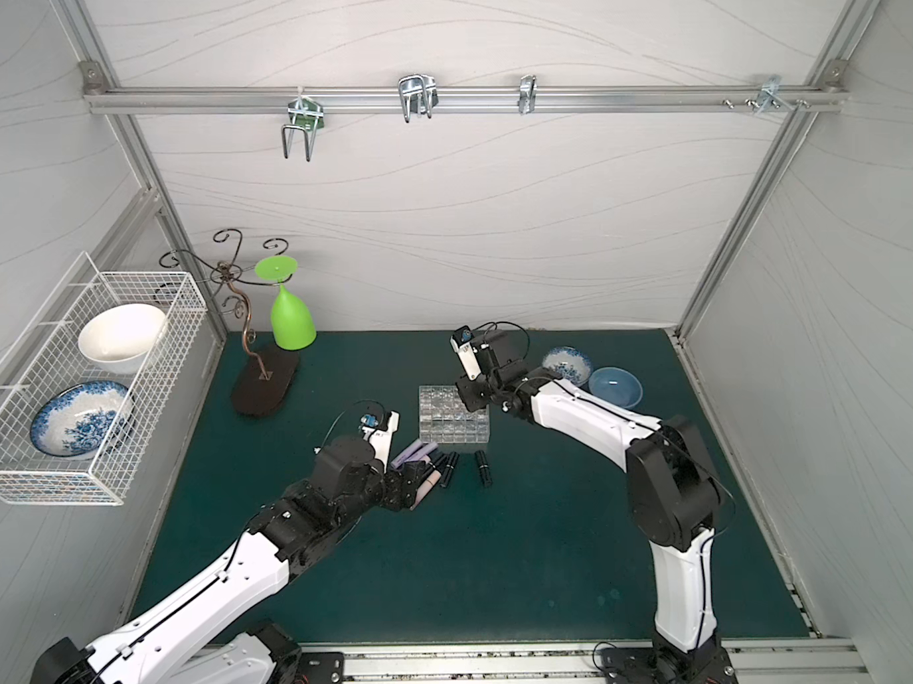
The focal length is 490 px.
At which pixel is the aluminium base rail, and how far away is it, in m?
(378, 681), 0.757 m
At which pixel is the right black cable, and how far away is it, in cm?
(593, 653), 74.4 cm
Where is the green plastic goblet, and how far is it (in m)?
(293, 328), 0.944 m
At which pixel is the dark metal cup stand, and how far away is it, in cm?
(261, 389), 110.1 cm
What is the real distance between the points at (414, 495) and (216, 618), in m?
0.31
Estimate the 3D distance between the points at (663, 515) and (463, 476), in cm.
48.3
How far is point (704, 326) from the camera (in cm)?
121.6
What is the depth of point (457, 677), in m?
0.76
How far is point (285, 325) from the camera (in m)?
0.93
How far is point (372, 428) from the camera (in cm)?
68.1
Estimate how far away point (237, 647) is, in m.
0.61
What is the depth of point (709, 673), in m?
0.75
